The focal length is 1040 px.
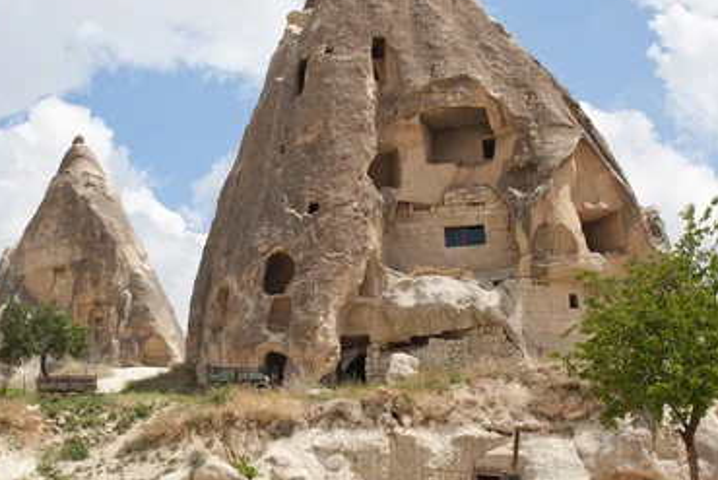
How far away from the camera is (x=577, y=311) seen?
3155cm

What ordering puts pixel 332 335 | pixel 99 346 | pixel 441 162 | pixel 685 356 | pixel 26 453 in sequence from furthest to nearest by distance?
pixel 99 346
pixel 441 162
pixel 332 335
pixel 26 453
pixel 685 356

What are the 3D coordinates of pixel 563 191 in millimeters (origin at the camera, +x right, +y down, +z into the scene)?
(6229, -1484, 32389)

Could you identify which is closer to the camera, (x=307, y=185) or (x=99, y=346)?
(x=307, y=185)

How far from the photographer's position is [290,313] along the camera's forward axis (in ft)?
97.3

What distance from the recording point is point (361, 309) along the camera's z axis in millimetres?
30464

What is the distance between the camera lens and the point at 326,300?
2896cm

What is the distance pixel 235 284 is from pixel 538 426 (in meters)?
12.2

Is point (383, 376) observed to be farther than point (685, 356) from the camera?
Yes

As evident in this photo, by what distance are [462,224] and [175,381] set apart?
33.5 ft

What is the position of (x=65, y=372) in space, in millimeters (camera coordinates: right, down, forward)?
(-10505, 4725, 36663)

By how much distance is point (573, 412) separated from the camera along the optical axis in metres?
22.1

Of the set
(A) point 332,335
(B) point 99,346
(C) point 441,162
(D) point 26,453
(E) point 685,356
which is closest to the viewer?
(E) point 685,356

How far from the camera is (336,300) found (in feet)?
95.6

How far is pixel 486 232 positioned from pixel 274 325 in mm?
7341

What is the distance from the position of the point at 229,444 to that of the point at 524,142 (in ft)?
51.6

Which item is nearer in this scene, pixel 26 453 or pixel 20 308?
pixel 26 453

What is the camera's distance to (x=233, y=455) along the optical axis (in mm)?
20619

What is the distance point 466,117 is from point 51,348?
1548 cm

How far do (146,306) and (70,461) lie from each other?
21770mm

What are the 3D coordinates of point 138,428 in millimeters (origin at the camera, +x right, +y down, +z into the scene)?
(-4626, 3959, 21664)

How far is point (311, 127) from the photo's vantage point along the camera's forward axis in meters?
32.0

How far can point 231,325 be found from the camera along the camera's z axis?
3028 centimetres
